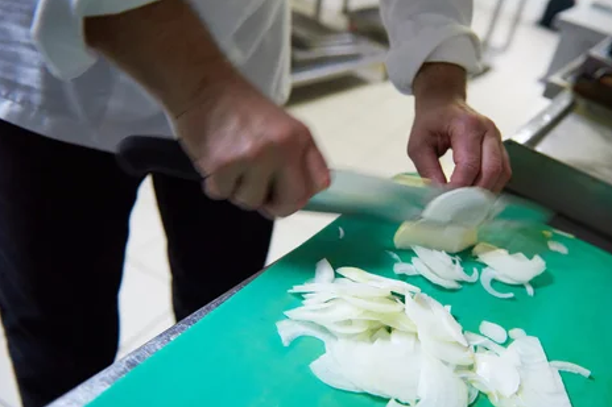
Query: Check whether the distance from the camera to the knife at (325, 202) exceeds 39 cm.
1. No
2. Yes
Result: 2. Yes
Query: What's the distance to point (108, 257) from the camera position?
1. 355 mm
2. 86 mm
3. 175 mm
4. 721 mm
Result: 4. 721 mm
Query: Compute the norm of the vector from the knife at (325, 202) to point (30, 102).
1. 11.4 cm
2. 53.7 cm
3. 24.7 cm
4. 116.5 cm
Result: 3. 24.7 cm
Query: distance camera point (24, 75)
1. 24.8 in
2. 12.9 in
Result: 1. 24.8 in
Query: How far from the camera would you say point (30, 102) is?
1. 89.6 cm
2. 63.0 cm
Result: 2. 63.0 cm
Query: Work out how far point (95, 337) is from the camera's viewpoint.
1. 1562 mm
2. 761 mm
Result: 2. 761 mm
